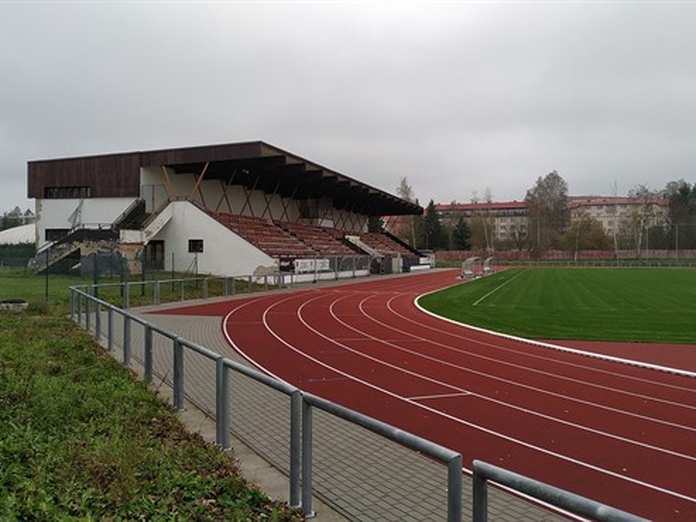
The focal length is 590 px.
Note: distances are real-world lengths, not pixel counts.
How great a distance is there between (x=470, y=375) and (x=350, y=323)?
8.38 metres

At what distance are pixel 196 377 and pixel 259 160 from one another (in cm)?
3297

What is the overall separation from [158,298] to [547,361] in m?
17.8

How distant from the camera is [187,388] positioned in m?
9.00

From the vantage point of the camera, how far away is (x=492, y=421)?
25.9 ft

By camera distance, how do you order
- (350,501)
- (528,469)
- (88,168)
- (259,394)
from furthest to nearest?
(88,168) → (259,394) → (528,469) → (350,501)

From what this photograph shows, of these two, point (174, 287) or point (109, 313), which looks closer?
point (109, 313)

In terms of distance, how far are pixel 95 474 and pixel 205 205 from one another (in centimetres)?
4163

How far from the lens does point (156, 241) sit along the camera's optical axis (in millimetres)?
42010

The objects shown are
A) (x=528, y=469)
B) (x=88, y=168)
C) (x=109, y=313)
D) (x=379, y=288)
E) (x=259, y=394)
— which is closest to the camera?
(x=528, y=469)

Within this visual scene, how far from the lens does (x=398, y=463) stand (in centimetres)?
596

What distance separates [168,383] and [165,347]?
3438mm

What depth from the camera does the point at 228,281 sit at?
3065cm

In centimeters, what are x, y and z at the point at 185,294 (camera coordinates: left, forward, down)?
(769, 2800, 157)

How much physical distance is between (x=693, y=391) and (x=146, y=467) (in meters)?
8.75

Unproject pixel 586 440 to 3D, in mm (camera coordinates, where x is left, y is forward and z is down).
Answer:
(-2833, 7071, 2139)

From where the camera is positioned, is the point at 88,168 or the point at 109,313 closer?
the point at 109,313

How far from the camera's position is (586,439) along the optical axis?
7126 millimetres

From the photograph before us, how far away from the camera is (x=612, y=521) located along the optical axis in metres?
2.21

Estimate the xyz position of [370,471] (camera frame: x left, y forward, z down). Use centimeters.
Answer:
(-22, 575, 205)

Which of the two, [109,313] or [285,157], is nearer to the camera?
[109,313]

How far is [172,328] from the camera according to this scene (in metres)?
17.3

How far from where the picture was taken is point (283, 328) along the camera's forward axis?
17672 millimetres
